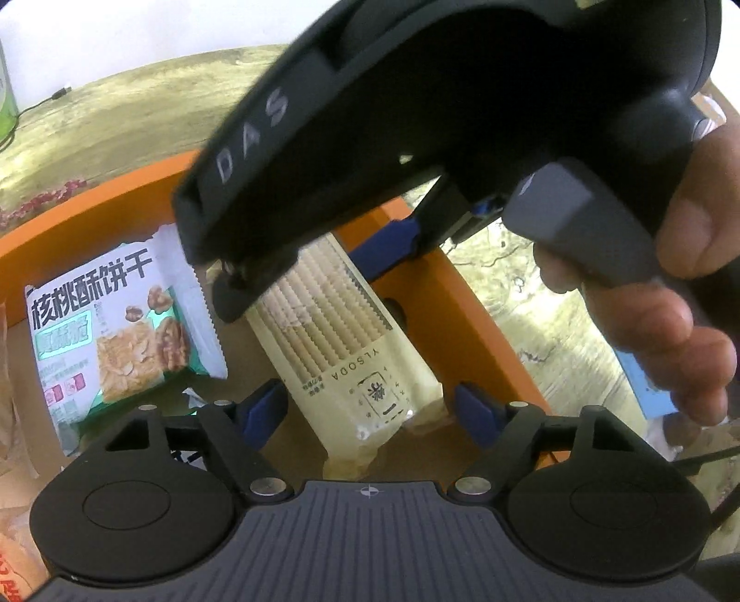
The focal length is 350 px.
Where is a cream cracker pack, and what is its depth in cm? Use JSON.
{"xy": [352, 352], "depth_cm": 13.2}
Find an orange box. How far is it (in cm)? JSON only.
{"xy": [93, 204], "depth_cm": 13.1}
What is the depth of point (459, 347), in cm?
17.0
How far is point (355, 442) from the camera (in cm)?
12.0
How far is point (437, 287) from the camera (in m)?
0.169
